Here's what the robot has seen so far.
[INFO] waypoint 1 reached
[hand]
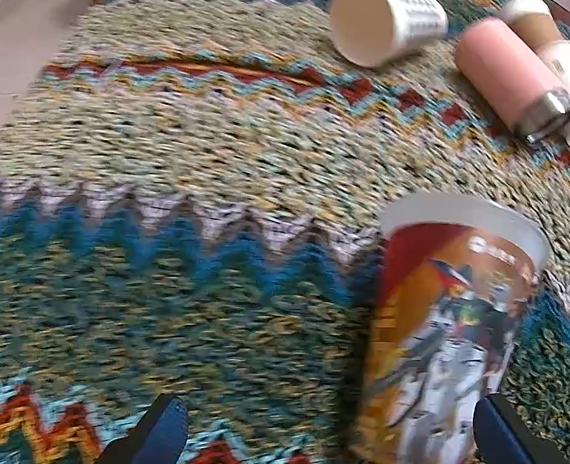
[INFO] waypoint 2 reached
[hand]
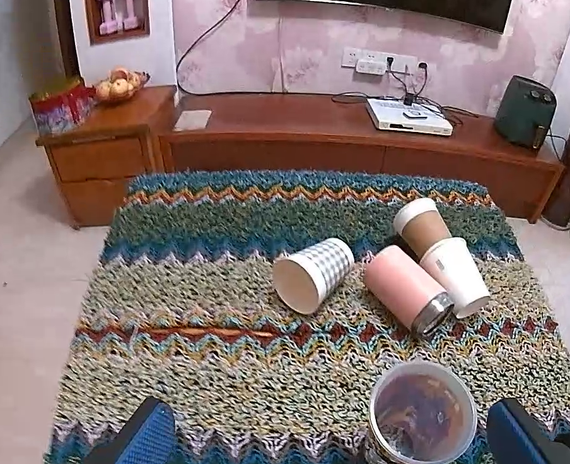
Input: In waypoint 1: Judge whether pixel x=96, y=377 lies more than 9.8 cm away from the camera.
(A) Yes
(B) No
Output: A
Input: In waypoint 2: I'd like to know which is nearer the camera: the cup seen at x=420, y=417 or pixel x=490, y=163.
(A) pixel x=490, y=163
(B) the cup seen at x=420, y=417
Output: B
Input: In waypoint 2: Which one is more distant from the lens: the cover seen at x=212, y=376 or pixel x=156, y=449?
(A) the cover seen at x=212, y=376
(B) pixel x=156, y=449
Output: A
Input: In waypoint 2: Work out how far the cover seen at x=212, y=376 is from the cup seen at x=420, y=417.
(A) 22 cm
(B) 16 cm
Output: A
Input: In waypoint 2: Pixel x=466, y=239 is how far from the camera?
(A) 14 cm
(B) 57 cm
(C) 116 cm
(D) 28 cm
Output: B
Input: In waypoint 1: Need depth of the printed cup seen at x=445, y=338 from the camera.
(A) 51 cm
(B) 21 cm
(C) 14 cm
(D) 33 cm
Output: C
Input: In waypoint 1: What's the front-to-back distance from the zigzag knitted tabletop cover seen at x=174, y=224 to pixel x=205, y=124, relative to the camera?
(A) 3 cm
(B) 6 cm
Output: A
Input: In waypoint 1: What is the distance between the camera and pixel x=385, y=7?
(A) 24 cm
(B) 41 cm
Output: A
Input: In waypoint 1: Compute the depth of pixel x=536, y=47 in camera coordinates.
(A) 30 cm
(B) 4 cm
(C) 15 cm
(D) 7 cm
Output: A
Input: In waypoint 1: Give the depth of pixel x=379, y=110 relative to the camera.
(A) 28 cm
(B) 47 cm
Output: A
